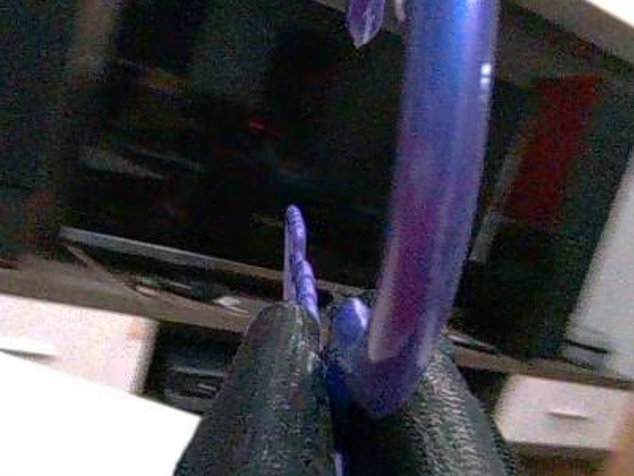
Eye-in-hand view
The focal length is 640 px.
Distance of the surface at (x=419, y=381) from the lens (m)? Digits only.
0.069

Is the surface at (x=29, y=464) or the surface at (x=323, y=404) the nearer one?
surface at (x=323, y=404)

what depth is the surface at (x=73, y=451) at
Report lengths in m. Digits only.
0.440

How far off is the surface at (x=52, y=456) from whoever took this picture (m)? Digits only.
0.425

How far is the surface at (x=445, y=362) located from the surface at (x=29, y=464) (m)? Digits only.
0.413

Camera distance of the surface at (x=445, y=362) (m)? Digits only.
0.073

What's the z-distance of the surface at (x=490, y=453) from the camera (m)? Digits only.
0.063

